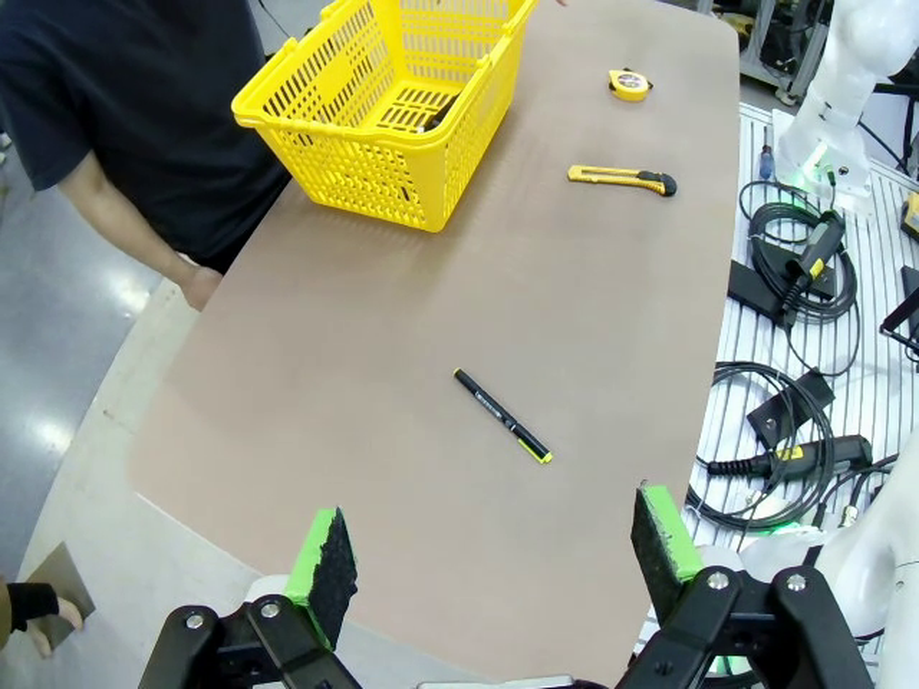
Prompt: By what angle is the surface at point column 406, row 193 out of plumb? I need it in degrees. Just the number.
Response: 9

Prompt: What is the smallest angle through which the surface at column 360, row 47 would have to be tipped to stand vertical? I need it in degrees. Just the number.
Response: 6

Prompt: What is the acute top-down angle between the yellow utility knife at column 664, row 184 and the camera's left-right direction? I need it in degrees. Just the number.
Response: 13

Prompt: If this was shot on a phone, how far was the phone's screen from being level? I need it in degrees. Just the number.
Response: 26

